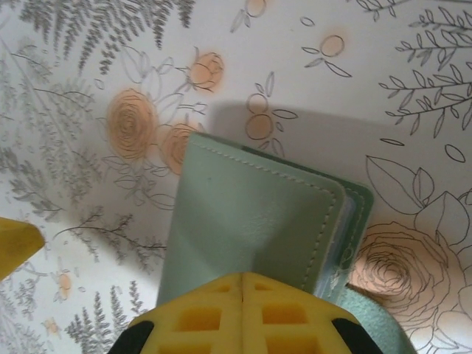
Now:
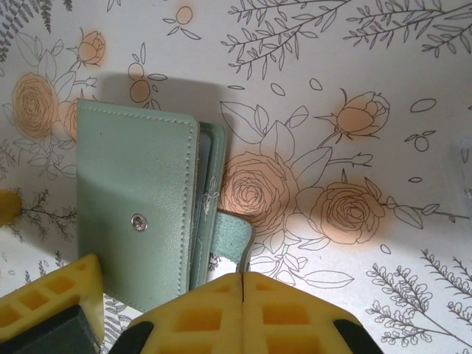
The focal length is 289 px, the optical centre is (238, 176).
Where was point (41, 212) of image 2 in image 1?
[121, 236]
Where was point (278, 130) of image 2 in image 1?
[446, 204]
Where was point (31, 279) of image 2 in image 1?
[101, 301]
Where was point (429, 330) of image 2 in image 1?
out of view
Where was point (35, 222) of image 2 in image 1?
[114, 245]
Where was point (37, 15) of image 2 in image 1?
[149, 30]
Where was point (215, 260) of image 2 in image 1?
hidden
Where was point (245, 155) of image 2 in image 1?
[392, 226]
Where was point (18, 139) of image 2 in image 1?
[108, 156]
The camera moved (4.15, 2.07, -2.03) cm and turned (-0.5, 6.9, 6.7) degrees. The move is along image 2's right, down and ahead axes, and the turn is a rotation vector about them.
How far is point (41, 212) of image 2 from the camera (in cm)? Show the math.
Same point in image 1: (121, 236)
Lens distortion: small
Without the rotation = (121, 236) rotated by (0.5, -6.9, -6.7) degrees = (87, 253)
Shift in x = 87 - 41 = 46 px
Pixels from centre = 87 - 238 = -151 px
Depth = (focal length · move right - pixels from centre · move ahead) / shift = (289 · 4.15 - (-151) · (-2.03)) / 46 = (1199.35 - 306.53) / 46 = 892.82 / 46 = 19.4 cm
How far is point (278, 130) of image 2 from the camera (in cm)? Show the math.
Same point in image 1: (446, 204)
Lens distortion: small
Without the rotation = (446, 204) rotated by (0.5, -6.9, -6.7) degrees = (399, 179)
Shift in x = 399 - 278 = 121 px
Pixels from centre = 399 - 238 = 161 px
Depth = (focal length · move right - pixels from centre · move ahead) / shift = (289 · 4.15 - 161 · (-2.03)) / 121 = (1199.35 - (-326.83)) / 121 = 1526.18 / 121 = 12.6 cm
